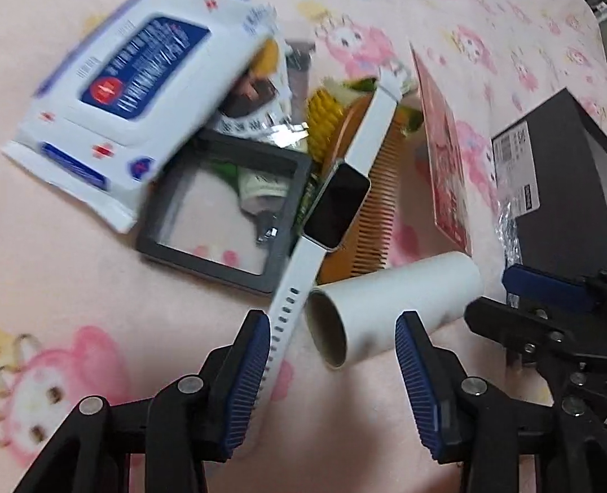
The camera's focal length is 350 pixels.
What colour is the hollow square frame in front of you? Dark grey
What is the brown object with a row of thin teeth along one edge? A comb
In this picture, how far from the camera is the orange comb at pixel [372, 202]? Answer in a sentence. It's about 193 millimeters away.
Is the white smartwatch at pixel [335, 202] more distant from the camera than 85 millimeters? yes
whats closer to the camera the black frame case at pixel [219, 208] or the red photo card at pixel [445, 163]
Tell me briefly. The black frame case.
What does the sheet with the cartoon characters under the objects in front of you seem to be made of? Fabric
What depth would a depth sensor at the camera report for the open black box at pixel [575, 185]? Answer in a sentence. It's about 211 millimeters away.
